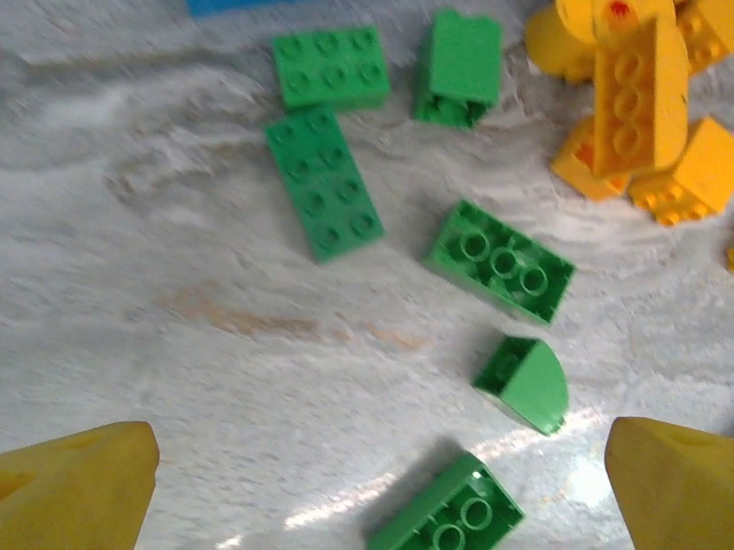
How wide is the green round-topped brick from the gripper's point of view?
About 1.6 inches, judging by the image.
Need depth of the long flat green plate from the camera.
7.7 inches.
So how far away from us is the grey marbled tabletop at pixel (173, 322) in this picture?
Around 7.8 inches.
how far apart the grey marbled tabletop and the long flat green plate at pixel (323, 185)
I'd say 3.5 inches.
